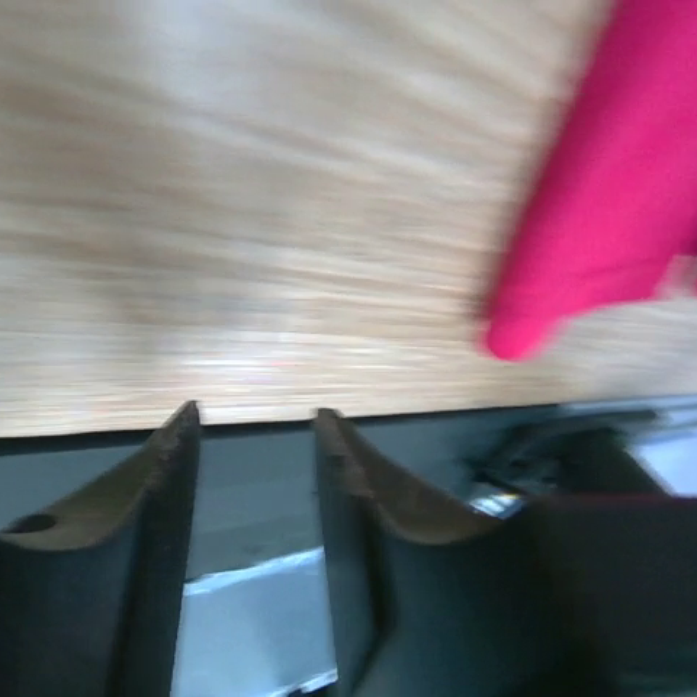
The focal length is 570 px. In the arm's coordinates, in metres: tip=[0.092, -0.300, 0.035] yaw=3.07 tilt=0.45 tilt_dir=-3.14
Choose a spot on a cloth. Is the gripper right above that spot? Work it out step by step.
Cloth: at (635, 195)
Spot straight below the gripper: (221, 353)
Gap right in the picture ~ 0.146 m
Gap up in the picture ~ 0.018 m
Picture right, in the arm's axes = (cos(yaw), sin(yaw)) = (cos(3.07), sin(3.07)) = (-0.997, 0.072)
Picture up, in the arm's axes = (-sin(yaw), cos(yaw)) = (-0.072, -0.997)
Move = gap right * picture right + gap up * picture up = 0.146 * (-0.997, 0.072) + 0.018 * (-0.072, -0.997) = (-0.147, -0.007) m
Goal = tip + move = (0.092, -0.300) + (-0.147, -0.007) = (-0.055, -0.307) m
Distance to move = sqrt((-0.147)**2 + (-0.007)**2) = 0.147 m
Lined up (within 0.02 m)? 0.147 >= 0.02, so no
